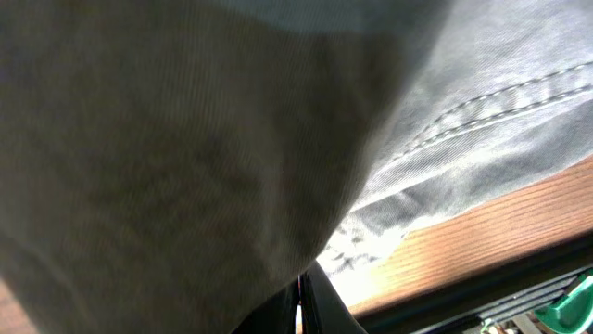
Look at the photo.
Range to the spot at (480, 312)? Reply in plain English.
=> Close to 8.1 in.
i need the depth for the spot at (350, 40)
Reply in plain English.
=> I'd estimate 3.3 in.
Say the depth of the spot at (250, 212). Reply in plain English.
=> Roughly 3.8 in.
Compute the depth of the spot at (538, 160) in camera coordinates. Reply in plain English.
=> Estimated at 4.8 in.
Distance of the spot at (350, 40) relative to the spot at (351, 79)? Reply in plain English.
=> About 0.4 in.
